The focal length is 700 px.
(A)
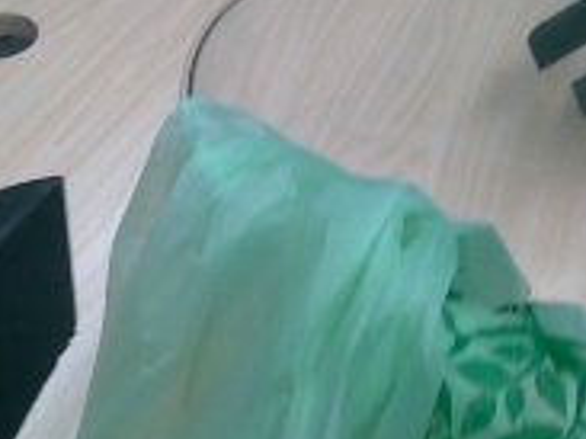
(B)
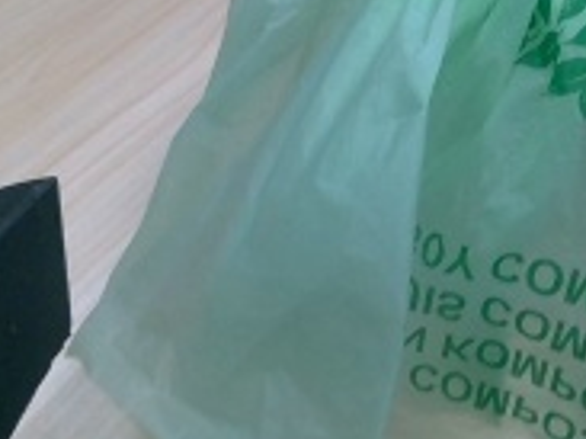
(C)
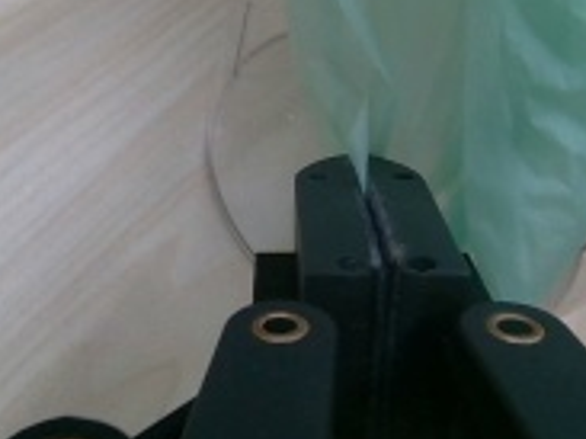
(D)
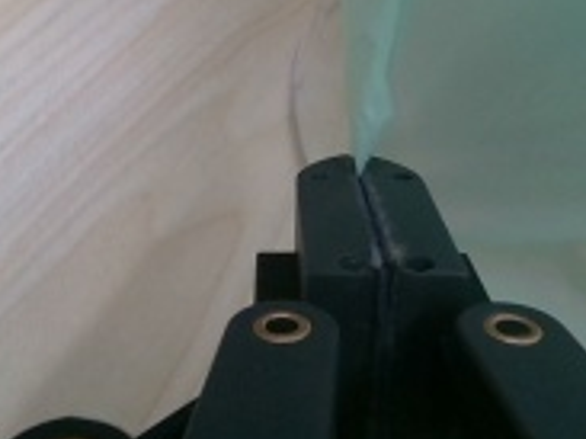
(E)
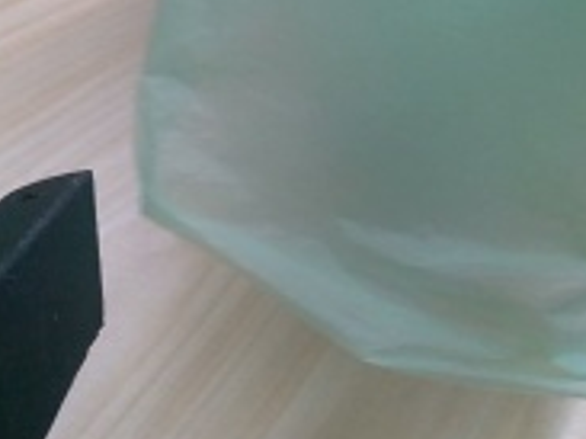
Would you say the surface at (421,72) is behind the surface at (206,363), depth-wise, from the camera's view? no
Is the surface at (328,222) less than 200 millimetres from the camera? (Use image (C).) yes
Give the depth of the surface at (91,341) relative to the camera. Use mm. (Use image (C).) Estimated at 187 millimetres.
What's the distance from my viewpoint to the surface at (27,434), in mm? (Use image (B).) That's 246 millimetres.
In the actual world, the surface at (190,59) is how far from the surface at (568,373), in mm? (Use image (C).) About 208 millimetres, straight-line.
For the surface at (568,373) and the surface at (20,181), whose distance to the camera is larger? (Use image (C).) The surface at (20,181), it's more distant.
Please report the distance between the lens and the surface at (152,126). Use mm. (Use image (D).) Maybe 184 millimetres.
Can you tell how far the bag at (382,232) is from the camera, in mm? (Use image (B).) It's 115 millimetres away.
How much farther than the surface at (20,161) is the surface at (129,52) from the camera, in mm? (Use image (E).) Around 43 millimetres deeper.
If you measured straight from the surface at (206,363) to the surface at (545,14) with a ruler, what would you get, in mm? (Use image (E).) About 127 millimetres apart.
